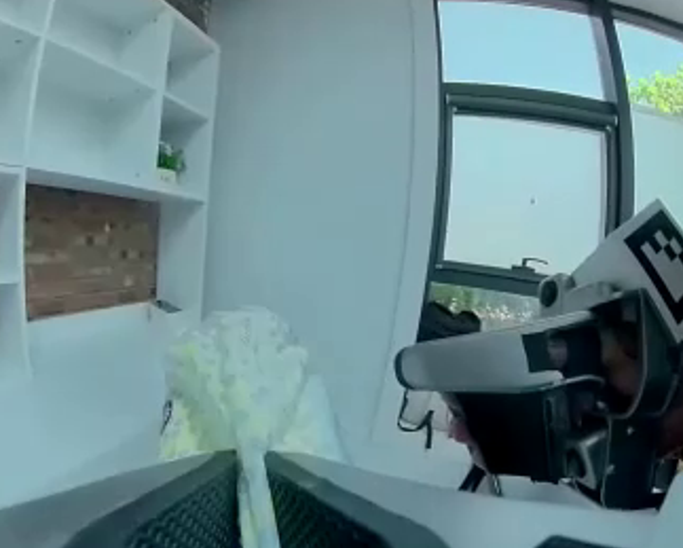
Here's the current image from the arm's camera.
Input: how far away is the point at [64, 37] from the camera in this shot
A rough figure will do.
Output: 63 centimetres from the camera.
Input: I need the depth offset of the point at [301, 221] relative to the point at [531, 371], please. A rough figure will do.
Output: Around 120 centimetres deeper.
Input: More than 150 centimetres between the camera and the point at [77, 208]? Answer yes or no.
Output: No
Input: Can you tell how far the point at [123, 405] is from the camera? A rough figure will do.
Output: About 54 centimetres from the camera.
Input: Please estimate how far the point at [531, 371] lies from the point at [123, 405]. A rough figure will do.
Output: Just about 71 centimetres.
Input: depth from camera for the point at [385, 147]
A rough figure will do.
Output: The depth is 130 centimetres.
Input: What's the spatial distance between the point at [385, 147] and the point at [64, 37]? A rough figure will do.
Output: ~122 centimetres
Input: how far the point at [540, 371] from the point at [301, 221]
A rough figure will do.
Output: Looks like 126 centimetres.
